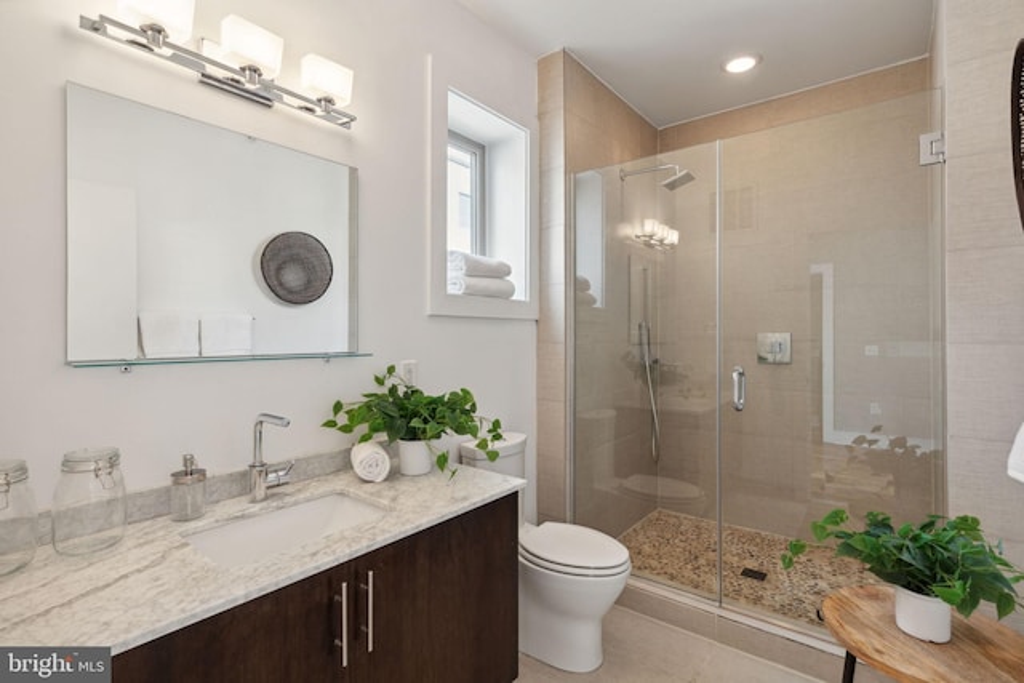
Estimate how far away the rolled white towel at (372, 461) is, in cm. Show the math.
Edges: (370, 440), (370, 483)
Real size ≈ 13.1 cm
Size in the image = 483 - 440 = 43 px
Focal length ≈ 500 px
Distance = focal length * real size / size in the image = 500 * 13.1 / 43 = 152.3 cm
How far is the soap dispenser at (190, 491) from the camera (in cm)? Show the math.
Edges: (188, 453), (187, 521)
Real size ≈ 16.6 cm
Size in the image = sqrt((188 - 187)^2 + (521 - 453)^2) = 68 px
Distance = focal length * real size / size in the image = 500 * 16.6 / 68 = 122.1 cm
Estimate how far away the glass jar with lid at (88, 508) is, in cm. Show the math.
Edges: (87, 448), (87, 554)
Real size ≈ 22.5 cm
Size in the image = 554 - 448 = 106 px
Distance = focal length * real size / size in the image = 500 * 22.5 / 106 = 106.1 cm
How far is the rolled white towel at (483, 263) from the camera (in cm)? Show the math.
Edges: (447, 260), (511, 273)
Real size ≈ 27.1 cm
Size in the image = sqrt((511 - 447)^2 + (273 - 260)^2) = 65 px
Distance = focal length * real size / size in the image = 500 * 27.1 / 65 = 208.5 cm
